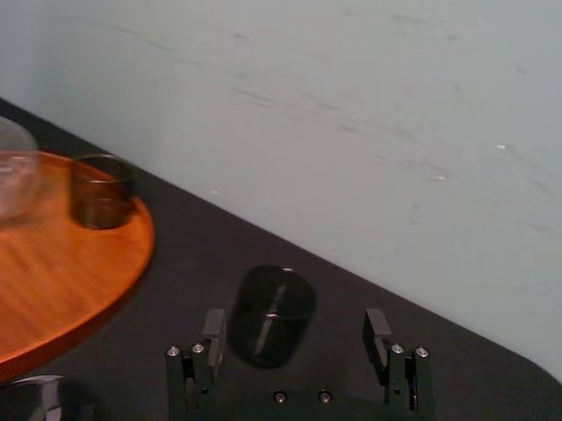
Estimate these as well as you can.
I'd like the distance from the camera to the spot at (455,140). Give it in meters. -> Around 0.376 m.
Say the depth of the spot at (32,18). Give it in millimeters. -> The camera is 530 mm from the spot at (32,18).
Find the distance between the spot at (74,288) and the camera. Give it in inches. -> Close to 11.6 in.
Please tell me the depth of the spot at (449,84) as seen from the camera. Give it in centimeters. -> Roughly 36.1 cm.
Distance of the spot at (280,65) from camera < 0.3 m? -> nope
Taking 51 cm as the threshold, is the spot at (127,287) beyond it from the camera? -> nope
